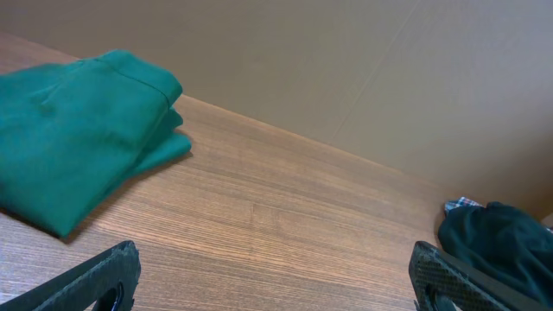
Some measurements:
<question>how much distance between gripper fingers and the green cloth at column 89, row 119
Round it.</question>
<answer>approx. 0.29 meters</answer>
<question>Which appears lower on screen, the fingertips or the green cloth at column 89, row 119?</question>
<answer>the fingertips</answer>
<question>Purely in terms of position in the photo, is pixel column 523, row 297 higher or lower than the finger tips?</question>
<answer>lower</answer>
